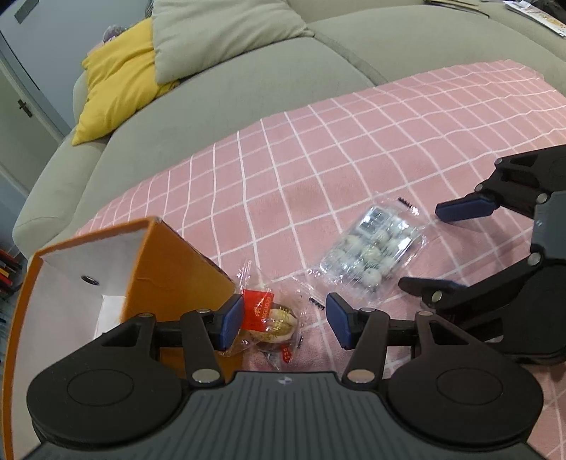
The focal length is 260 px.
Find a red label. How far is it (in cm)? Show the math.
Position in the image: (263, 312)
Edges: (255, 331), (258, 290)
Size in the image = sqrt((258 - 255)**2 + (331 - 290)**2) = 41 px
Real size ~ 2.7 cm
Depth = focal length * real size / size in the image = 260 * 2.7 / 41 = 17.1 cm
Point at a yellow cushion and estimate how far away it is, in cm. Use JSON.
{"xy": [116, 78], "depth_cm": 59.9}
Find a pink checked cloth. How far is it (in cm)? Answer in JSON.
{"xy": [336, 149], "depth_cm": 28.3}
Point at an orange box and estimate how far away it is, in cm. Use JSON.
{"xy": [170, 269], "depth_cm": 13.4}
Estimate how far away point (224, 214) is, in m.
0.28
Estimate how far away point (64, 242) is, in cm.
16.6
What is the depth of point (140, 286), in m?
0.11
